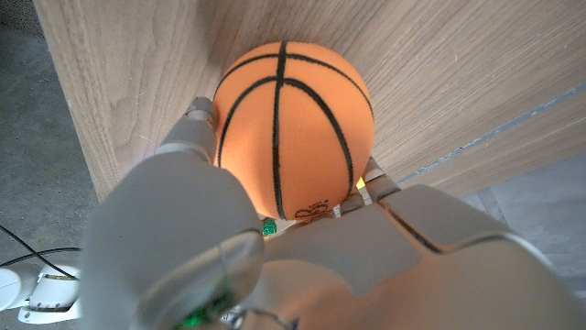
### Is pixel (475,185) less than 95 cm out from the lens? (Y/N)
Y

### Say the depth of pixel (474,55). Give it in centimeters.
18.1 cm

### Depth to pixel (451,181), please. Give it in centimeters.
41.6 cm

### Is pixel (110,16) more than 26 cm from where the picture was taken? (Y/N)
N

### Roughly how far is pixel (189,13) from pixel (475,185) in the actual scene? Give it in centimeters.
58.8 cm

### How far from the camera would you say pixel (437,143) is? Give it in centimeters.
29.3 cm

